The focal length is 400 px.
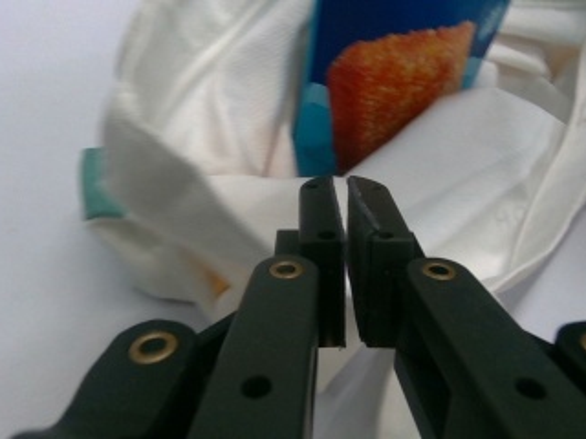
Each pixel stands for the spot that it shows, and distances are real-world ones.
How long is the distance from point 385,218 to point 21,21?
337 millimetres

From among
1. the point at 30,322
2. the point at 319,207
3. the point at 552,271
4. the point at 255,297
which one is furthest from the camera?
the point at 552,271

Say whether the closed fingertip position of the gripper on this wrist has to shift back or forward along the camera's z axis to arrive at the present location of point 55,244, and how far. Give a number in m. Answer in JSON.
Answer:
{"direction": "forward", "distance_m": 0.089}

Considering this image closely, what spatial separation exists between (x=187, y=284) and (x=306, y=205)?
0.085 metres

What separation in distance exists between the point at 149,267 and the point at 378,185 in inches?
4.22

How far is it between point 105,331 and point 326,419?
0.334ft

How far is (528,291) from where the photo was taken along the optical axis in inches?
8.47

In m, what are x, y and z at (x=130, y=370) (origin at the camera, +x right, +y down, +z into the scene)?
(-0.023, 0.021, 0.057)

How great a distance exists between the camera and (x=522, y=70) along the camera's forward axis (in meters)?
0.272

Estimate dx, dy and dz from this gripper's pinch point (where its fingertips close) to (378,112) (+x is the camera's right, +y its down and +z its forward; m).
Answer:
(0.026, -0.042, 0.062)

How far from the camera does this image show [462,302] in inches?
2.60

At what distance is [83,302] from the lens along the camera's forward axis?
0.181 meters

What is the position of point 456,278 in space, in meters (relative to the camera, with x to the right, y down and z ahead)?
(0.031, 0.011, 0.073)

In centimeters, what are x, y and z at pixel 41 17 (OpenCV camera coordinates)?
(-18.8, -15.1, 30.5)

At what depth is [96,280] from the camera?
0.617ft

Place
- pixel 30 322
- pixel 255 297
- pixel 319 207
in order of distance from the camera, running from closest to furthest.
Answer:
pixel 255 297 → pixel 319 207 → pixel 30 322

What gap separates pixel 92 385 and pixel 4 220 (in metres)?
0.186

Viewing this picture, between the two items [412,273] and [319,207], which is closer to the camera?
[412,273]

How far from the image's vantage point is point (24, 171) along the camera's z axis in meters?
0.220

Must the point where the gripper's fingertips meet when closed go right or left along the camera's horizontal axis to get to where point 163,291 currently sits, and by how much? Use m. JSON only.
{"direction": "left", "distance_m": 0.067}

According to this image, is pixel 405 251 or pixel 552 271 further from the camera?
pixel 552 271

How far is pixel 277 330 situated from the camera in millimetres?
61

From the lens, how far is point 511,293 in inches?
8.35

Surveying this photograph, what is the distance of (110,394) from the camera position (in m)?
0.053

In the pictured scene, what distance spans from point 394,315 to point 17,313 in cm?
16.7

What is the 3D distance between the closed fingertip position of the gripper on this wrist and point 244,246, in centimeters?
2.9

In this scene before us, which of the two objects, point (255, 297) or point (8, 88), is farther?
point (8, 88)
